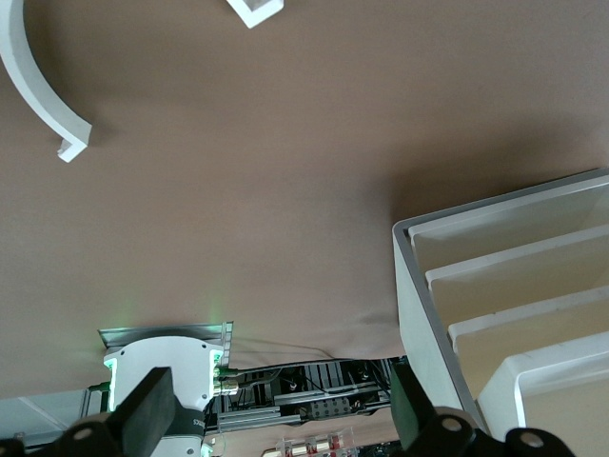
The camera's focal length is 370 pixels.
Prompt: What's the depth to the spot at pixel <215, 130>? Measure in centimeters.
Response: I'd estimate 30.4 centimeters.

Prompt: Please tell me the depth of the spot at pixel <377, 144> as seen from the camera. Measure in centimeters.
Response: Estimated at 34.7 centimeters.

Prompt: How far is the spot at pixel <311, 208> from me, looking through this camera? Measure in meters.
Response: 0.402 meters, roughly.

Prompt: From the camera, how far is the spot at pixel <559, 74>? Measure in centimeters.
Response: Looks like 31.9 centimeters.

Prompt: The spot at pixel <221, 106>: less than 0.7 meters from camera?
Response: yes

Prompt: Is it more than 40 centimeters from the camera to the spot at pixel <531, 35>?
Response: no

